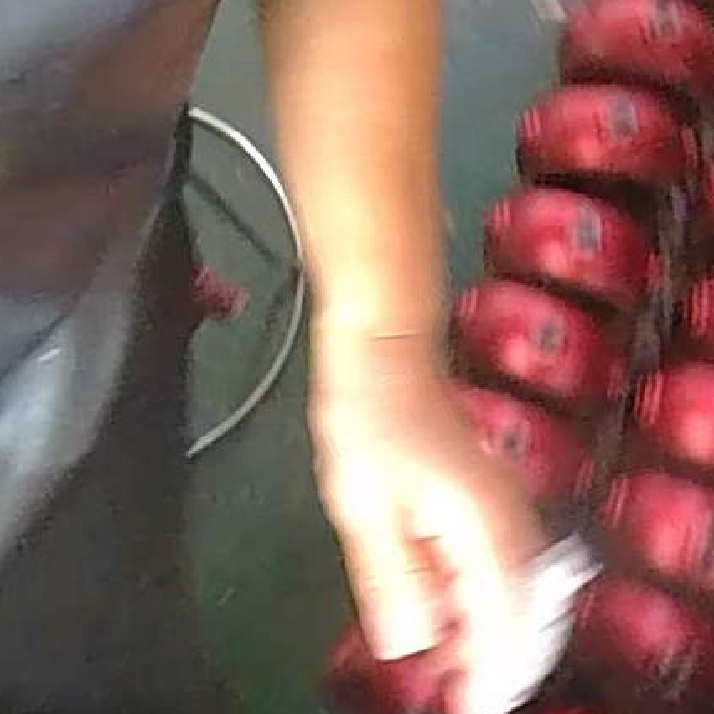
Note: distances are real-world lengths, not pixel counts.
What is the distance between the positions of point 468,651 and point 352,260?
0.153 m

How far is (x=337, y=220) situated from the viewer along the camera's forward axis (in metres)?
0.396

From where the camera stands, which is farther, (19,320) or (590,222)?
(590,222)

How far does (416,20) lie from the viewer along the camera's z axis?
15.44 inches

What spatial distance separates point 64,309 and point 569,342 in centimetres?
43.1

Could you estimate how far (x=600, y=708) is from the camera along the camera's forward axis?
2.307 ft

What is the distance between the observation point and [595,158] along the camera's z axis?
73.7 centimetres

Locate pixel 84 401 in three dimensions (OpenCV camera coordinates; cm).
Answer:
(-10.7, 1.7, 40.5)

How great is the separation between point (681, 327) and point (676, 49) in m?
0.220

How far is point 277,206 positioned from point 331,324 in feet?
2.023

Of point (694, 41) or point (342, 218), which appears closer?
point (342, 218)

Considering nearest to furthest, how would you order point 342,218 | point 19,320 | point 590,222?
point 19,320 < point 342,218 < point 590,222

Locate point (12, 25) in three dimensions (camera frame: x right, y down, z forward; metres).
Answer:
(-0.074, -0.072, 0.215)

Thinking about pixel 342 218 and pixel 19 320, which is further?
pixel 342 218

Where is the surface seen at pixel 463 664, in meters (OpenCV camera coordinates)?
(0.039, 0.110, 0.365)

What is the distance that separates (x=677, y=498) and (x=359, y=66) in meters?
0.451

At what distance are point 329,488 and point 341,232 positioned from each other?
100mm

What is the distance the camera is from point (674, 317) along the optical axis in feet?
2.585

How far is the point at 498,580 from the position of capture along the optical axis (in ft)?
1.204

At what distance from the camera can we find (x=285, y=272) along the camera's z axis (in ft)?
3.226

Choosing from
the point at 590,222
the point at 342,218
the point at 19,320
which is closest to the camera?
the point at 19,320

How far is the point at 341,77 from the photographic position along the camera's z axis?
389 millimetres

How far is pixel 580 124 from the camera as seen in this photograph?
735 mm
